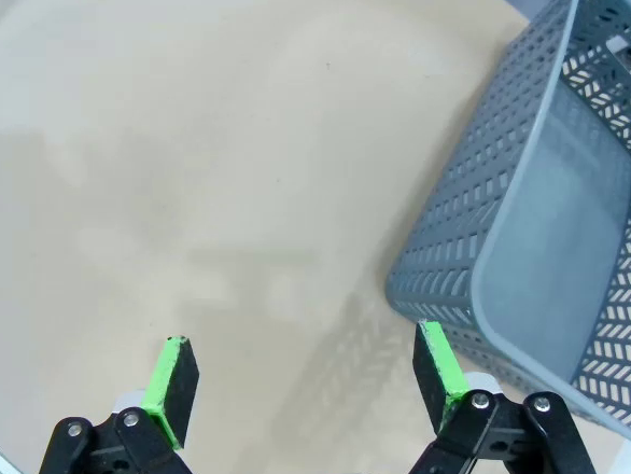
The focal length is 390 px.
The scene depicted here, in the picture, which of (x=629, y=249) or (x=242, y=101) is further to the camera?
(x=629, y=249)

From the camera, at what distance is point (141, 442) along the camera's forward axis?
7.7cm

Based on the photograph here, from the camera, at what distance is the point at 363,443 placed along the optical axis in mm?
245

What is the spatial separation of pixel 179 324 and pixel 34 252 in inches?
4.56

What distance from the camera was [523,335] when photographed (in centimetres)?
27.4

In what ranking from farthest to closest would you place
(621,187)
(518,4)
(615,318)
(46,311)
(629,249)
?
1. (518,4)
2. (621,187)
3. (629,249)
4. (615,318)
5. (46,311)

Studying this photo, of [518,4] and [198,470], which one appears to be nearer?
[198,470]

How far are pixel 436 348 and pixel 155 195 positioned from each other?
19.9 centimetres

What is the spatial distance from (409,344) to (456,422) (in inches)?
7.10

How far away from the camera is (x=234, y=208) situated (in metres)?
0.249

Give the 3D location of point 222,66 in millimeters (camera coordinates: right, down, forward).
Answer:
(-67, -123, 259)

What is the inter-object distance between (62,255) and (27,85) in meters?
0.142

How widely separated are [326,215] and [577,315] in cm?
24.0

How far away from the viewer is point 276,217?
253 millimetres

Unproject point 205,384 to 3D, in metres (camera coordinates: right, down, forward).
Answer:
(-0.071, 0.094, 0.232)

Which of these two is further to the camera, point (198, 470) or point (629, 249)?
point (629, 249)

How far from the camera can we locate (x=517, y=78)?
21.9 centimetres

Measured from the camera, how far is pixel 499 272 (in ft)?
0.902

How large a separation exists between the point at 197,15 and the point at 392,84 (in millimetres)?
161

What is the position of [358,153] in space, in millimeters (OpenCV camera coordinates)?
(30, -58, 268)

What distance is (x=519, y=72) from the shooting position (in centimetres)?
22.3

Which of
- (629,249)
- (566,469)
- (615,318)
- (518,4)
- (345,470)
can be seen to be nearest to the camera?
(566,469)

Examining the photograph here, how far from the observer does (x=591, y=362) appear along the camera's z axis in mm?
268
